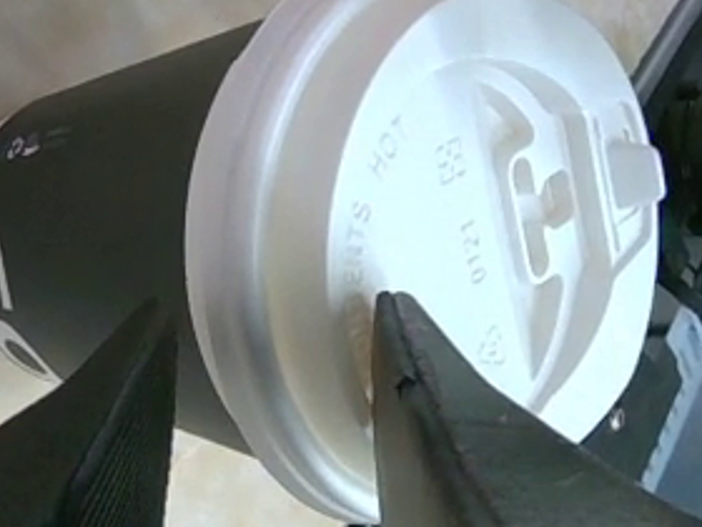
[INFO] range delta the spot at pixel column 201, row 410 minus the spot at pixel column 256, row 355: 1.0 inches.
[INFO] closer: the spot at pixel column 382, row 212 or the spot at pixel column 615, row 136: The spot at pixel column 382, row 212.
[INFO] viewer distance to the spot at pixel column 537, row 76: 6.7 inches.
[INFO] measured depth of the spot at pixel column 465, row 435: 3.8 inches.
[INFO] camera range to the spot at pixel column 23, row 457: 3.5 inches.
